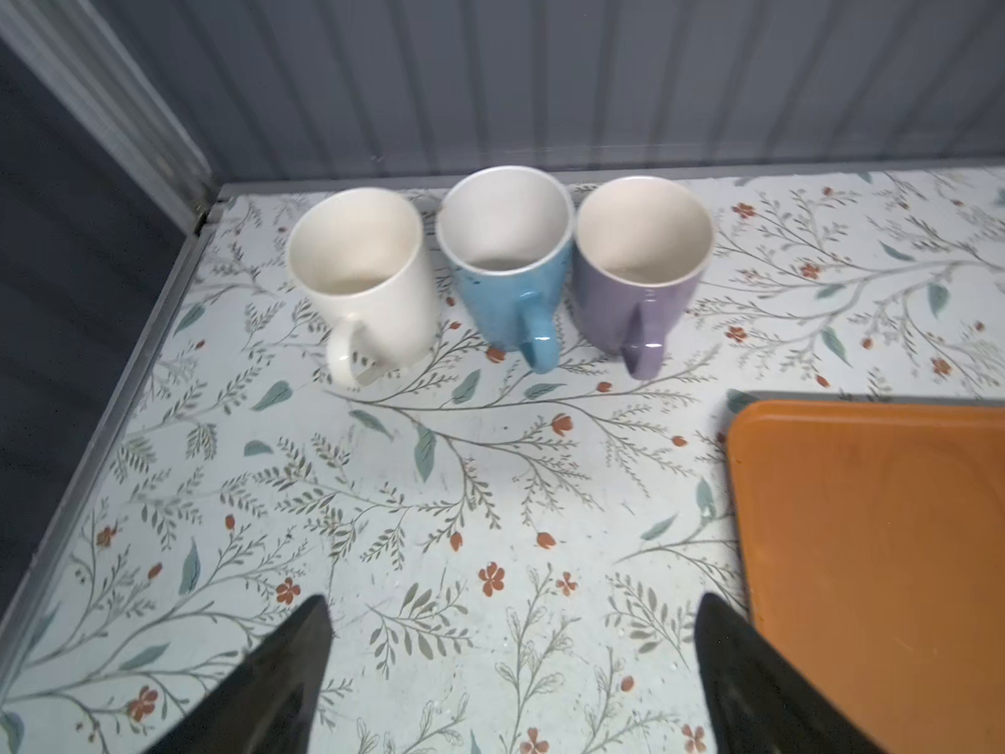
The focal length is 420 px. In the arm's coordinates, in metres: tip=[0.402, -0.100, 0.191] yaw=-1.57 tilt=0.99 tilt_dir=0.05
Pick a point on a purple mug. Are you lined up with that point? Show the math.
Purple mug: at (643, 239)
Where the gripper would land if it went straight down: (531, 633)
Offset right in the picture ≈ 0.093 m
Offset up in the picture ≈ 0.236 m
Picture right, in the arm's axes = (cos(yaw), sin(yaw)) = (cos(-1.57), sin(-1.57)) = (0.001, -1.000)
Picture up, in the arm's axes = (-sin(yaw), cos(yaw)) = (1.000, 0.001)
Move = offset right × picture right + offset up × picture up = 0.093 × (0.001, -1.000) + 0.236 × (1.000, 0.001) = (0.236, -0.093) m
Goal = tip + move = (0.402, -0.100) + (0.236, -0.093) = (0.638, -0.193) m
Distance to move = √(0.236² + (-0.093)²) = 0.254 m
Lined up (within 0.02 m)? 0.254 ≥ 0.02, so no
